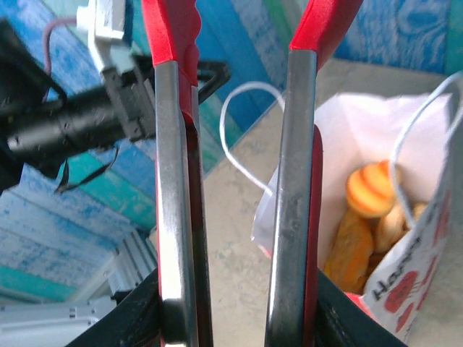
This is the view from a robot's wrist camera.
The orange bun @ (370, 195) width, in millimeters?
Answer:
60 millimeters
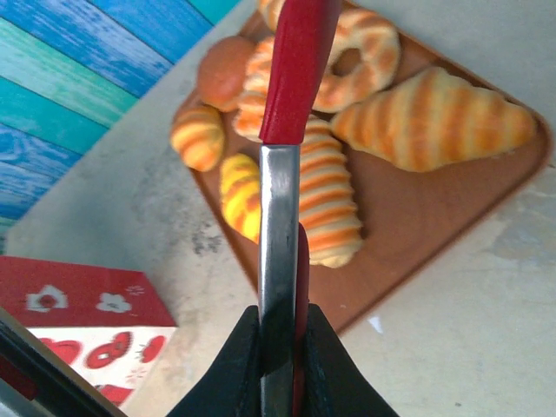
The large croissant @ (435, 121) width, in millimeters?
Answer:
71 millimeters
